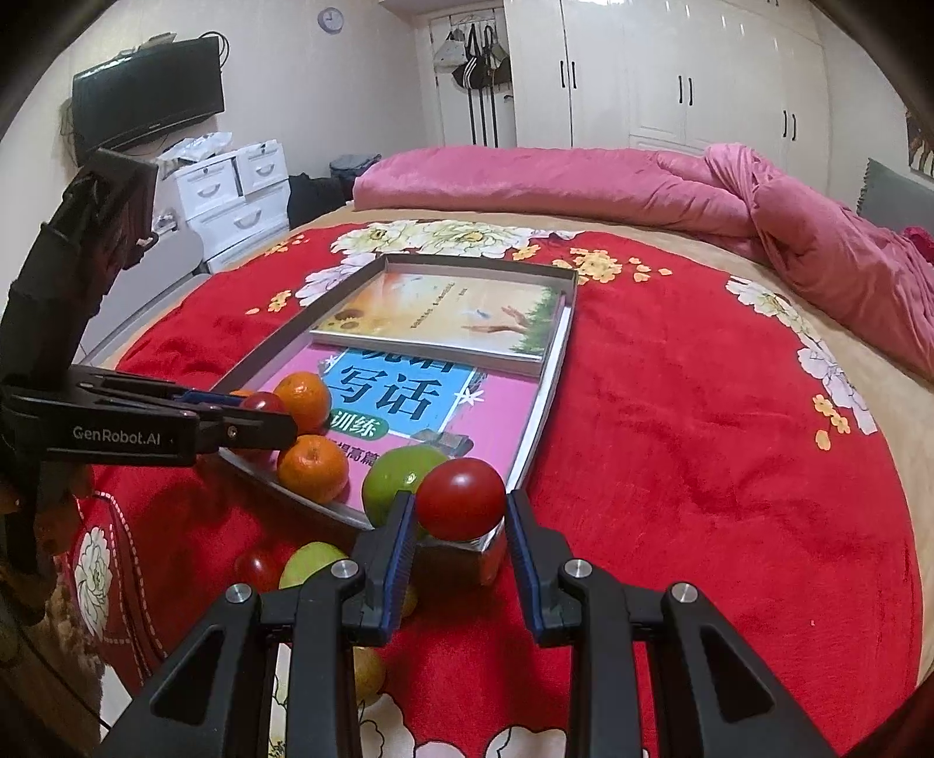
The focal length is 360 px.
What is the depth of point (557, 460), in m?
0.194
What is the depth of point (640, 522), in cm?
16.0
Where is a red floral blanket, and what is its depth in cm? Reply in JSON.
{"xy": [711, 448], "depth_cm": 18.3}
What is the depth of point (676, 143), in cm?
159.4
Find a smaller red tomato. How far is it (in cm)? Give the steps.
Location: (462, 495)
Opposite edges: (415, 499), (505, 499)
Apparent span = 505 − 415 = 90 px
Real span ≈ 2.9 cm
Distance from the camera = focal length × real span / apparent span = 360 × 2.9 / 90 = 11.6 cm
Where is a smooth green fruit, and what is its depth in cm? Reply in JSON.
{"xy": [397, 469], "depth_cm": 14.7}
